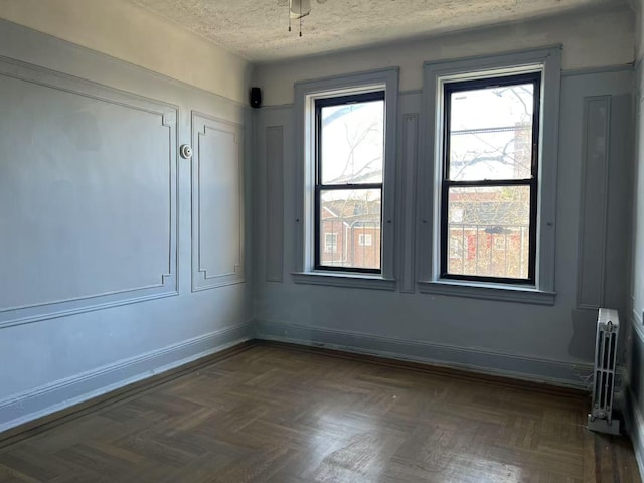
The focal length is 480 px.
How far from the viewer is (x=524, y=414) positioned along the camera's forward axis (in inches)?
117

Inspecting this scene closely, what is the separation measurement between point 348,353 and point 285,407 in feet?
4.11

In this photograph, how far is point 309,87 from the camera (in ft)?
14.3

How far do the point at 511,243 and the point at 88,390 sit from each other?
10.6ft

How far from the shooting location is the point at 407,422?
2857mm

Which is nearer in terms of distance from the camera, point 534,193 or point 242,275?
point 534,193

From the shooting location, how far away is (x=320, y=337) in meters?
4.40

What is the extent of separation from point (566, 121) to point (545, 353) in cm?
170

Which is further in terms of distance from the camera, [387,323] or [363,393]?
[387,323]

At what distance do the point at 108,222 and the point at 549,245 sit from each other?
3.13 m

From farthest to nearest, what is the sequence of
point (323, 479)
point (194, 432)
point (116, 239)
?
point (116, 239) → point (194, 432) → point (323, 479)

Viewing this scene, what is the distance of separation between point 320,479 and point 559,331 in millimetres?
2210

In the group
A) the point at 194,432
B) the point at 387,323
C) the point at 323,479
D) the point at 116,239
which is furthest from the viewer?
the point at 387,323

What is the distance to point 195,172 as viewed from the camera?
156 inches

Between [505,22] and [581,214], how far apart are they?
1.53 metres

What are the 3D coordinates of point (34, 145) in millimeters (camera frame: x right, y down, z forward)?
(-1680, -562, 2793)

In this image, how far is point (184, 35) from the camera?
380cm

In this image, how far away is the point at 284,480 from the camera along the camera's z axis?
2.22 m

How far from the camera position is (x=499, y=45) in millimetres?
3621

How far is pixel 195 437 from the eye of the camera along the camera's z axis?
264cm

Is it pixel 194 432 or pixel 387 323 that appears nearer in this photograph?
pixel 194 432

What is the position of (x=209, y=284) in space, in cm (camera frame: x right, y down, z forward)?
(-98, 37, 417)

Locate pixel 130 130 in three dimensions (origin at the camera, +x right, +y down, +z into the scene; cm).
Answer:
(-135, -79, 337)
